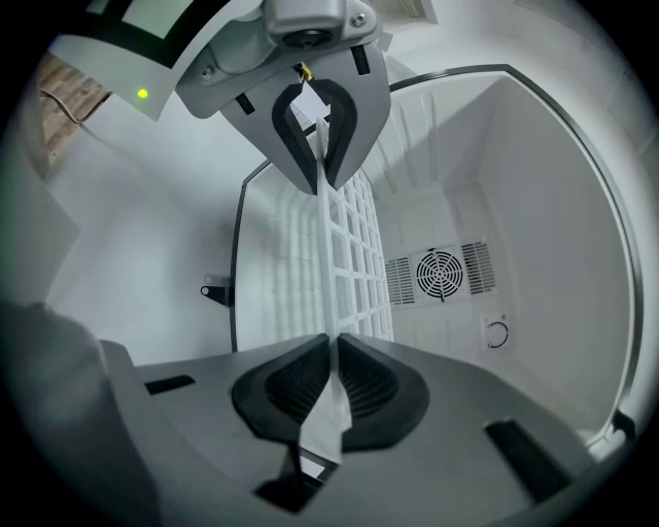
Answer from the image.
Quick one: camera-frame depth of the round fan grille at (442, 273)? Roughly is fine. Approximately 239 millimeters.
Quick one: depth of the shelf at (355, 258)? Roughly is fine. Approximately 152 millimeters.
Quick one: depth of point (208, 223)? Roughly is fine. Approximately 226 millimeters.
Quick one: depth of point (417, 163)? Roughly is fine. Approximately 219 millimeters.
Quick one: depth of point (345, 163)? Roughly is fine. Approximately 98 millimeters.
